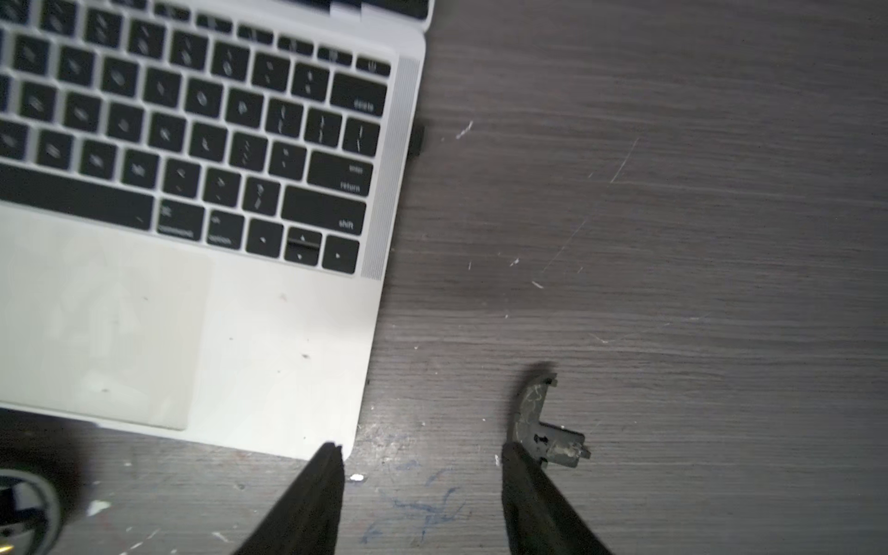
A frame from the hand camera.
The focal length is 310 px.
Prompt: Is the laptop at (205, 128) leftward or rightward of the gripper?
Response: left

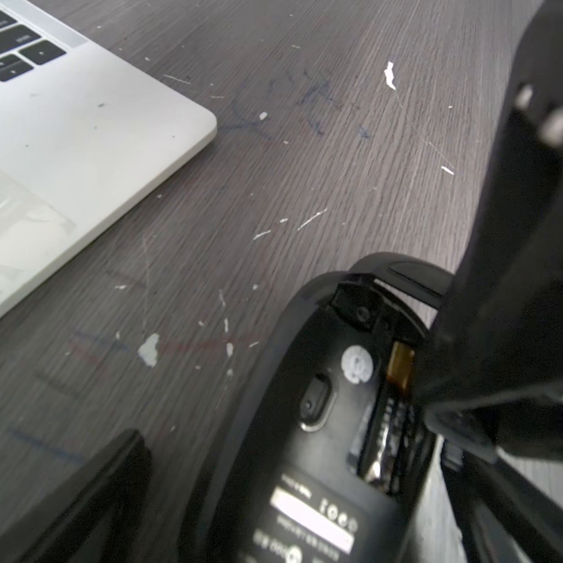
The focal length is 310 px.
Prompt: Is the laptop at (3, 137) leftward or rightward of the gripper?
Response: left

